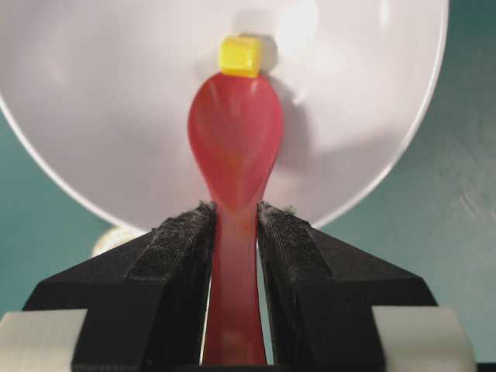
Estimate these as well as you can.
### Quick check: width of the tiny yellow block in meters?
About 0.017 metres.

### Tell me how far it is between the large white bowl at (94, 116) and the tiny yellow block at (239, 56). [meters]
About 0.062 metres.

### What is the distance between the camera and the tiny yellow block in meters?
About 0.198 metres.

